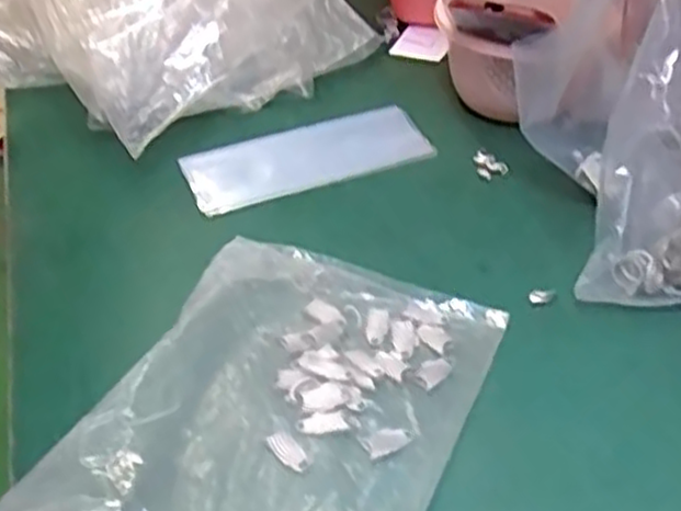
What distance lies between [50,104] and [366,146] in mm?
294

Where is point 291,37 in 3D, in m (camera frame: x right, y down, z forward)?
(-0.044, -0.195, 0.712)

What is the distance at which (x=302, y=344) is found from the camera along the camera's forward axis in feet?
1.637

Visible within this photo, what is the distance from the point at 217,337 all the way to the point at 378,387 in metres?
0.102

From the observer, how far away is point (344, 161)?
0.648 meters

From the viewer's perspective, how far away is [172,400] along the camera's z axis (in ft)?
1.257

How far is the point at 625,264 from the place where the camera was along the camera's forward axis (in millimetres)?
532

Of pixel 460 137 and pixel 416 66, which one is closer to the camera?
pixel 460 137

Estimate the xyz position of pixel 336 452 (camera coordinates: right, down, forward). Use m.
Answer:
(-0.003, 0.111, 0.447)

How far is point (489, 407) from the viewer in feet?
1.533

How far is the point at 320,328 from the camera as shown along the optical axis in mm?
508

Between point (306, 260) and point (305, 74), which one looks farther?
point (305, 74)

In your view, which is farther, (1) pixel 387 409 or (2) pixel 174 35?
(2) pixel 174 35

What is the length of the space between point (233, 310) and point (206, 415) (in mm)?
64

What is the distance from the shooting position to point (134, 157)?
0.622m

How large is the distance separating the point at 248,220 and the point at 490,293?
0.193 m

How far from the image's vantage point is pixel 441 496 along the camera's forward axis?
0.422 metres

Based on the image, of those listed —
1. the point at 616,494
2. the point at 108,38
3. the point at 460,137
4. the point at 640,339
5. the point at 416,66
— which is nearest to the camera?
the point at 616,494

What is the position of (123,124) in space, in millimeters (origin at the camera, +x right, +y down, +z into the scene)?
(-170, -103, 616)

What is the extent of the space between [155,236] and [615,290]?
33.9 centimetres

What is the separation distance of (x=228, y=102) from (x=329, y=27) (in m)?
0.134

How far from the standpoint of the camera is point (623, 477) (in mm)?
439

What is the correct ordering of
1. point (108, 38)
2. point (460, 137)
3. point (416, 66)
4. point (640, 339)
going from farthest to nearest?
1. point (416, 66)
2. point (460, 137)
3. point (108, 38)
4. point (640, 339)
